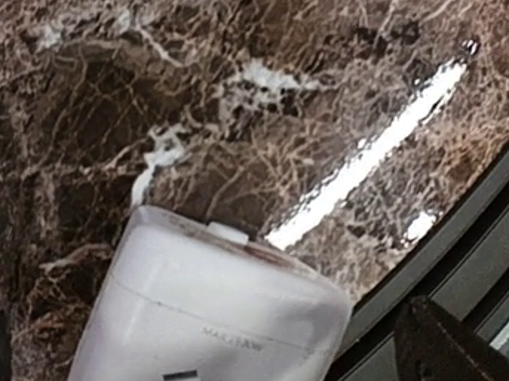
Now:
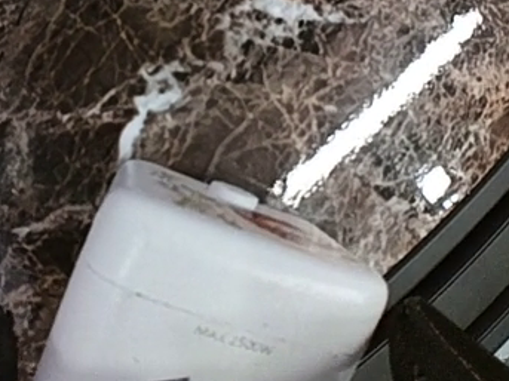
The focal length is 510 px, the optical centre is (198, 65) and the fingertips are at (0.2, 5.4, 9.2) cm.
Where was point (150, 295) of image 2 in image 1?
[167, 304]
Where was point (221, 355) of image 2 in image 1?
[222, 351]
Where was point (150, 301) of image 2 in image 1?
[167, 308]
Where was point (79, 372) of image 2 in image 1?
[111, 366]
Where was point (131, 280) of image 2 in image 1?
[152, 292]
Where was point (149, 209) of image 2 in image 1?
[165, 238]
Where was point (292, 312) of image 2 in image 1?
[278, 317]
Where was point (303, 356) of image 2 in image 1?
[287, 353]
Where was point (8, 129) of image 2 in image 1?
[37, 180]
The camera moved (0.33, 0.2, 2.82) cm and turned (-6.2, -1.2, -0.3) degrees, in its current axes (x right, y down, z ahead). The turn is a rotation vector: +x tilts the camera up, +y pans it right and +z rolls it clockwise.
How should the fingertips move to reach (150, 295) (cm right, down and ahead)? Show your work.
Same point in image 1: (167, 304)
Lens distortion: too large to triangulate
Depth by eye ~ 7.6 cm
Right of the camera ~ -0.8 cm
Down from the camera ~ 3.7 cm
From the fingertips = (right, down, depth) - fingertips = (-0.8, 3.7, 7.6) - (0.2, 5.4, 9.2) = (-1.0, -1.7, -1.6) cm
Between the fingers? no
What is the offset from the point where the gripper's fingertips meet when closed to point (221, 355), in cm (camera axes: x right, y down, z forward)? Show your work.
Same point in image 1: (222, 351)
Lens distortion: noticeable, but triangulation still works here
With the camera's turn undone = (222, 351) rotated by (6.2, 1.2, 0.3) degrees = (230, 283)
Shift in y = 283 - 355 = -72 px
Pixels from centre = 283 - 65 = 218 px
Depth = (focal length * move down - pixels from centre * move ahead) / shift = (510 * 0.2 - 218 * 2.82) / (-72) = (102 - 614.76) / (-72) = -512.76 / (-72) = 7.1 cm
Right of the camera ~ 0.4 cm
Down from the camera ~ 4.5 cm
From the fingertips = (right, down, depth) - fingertips = (0.4, 4.5, 7.1) - (0.2, 5.4, 9.2) = (0.2, -0.9, -2.1) cm
Between the fingers? maybe
